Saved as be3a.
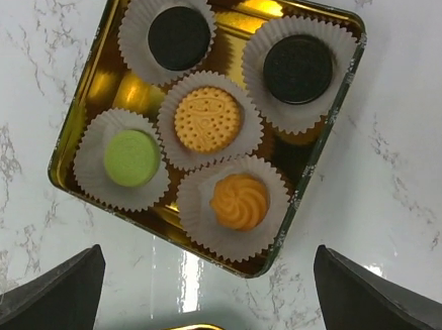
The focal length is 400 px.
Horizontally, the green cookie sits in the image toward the left.
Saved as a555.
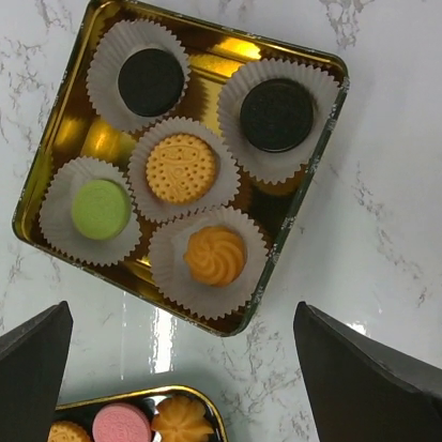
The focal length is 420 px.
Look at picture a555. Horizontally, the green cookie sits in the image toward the left.
